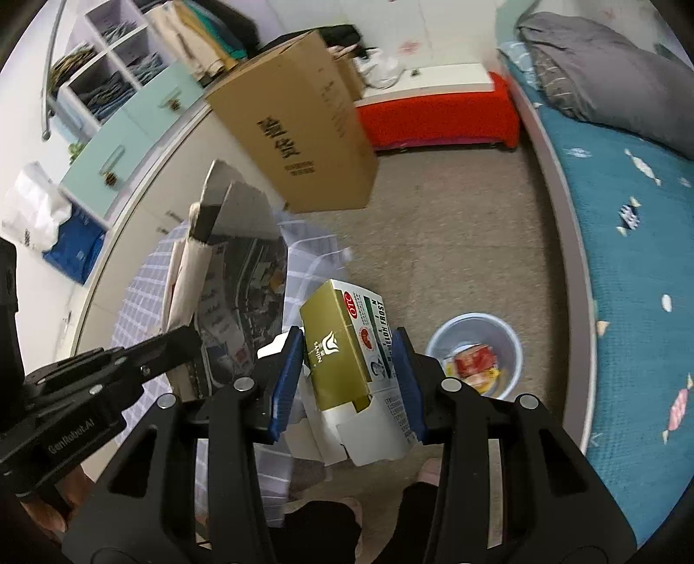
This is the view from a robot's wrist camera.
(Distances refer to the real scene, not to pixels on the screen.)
The distance from the spot at pixel (489,97) to the spot at pixel (314,175) is thirty-five inches.
The offset in depth of the spot at pixel (328,207) relative to the spot at pixel (314,175) is seven inches.
The distance between the lens and the spot at pixel (140,127) is twenty-seven inches.
The depth at the spot at pixel (261,369) is three inches.
